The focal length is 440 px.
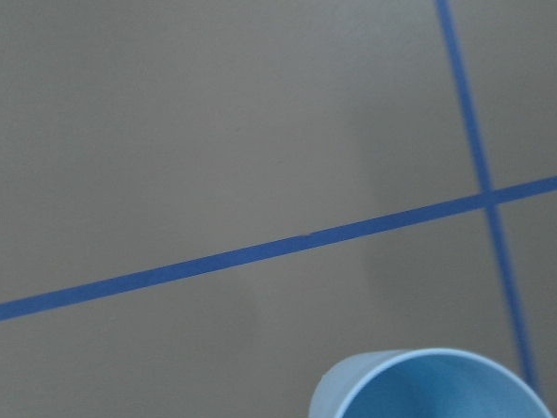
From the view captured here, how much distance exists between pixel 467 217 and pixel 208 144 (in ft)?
0.650

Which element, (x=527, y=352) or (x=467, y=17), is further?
(x=467, y=17)

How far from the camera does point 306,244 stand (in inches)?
12.15

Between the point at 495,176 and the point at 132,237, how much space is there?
0.269m

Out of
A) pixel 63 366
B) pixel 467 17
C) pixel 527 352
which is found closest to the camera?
pixel 63 366

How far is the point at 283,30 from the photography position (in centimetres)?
32.2

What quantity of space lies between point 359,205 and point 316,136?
0.195 feet

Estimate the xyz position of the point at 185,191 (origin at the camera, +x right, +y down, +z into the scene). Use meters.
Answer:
(-0.064, -0.012, 0.301)

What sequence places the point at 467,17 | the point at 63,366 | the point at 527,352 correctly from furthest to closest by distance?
the point at 467,17, the point at 527,352, the point at 63,366

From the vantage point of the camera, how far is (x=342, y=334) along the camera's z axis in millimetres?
306

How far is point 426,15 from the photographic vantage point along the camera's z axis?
1.112ft

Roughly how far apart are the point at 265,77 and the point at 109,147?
119 mm

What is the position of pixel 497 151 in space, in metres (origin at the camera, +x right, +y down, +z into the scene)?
(0.168, -0.045, 0.334)

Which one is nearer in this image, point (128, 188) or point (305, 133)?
point (128, 188)

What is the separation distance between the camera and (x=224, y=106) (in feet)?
1.020

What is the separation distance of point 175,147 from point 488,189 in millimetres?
233

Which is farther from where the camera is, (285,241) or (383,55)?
(383,55)

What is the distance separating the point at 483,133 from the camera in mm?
334

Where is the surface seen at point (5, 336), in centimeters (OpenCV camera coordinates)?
(-17.3, 8.1, 27.7)

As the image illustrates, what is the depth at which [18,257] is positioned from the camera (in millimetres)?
283

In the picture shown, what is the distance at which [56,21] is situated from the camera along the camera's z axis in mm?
301

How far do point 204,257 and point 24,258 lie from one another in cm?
11.5

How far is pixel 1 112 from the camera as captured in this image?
0.291 metres
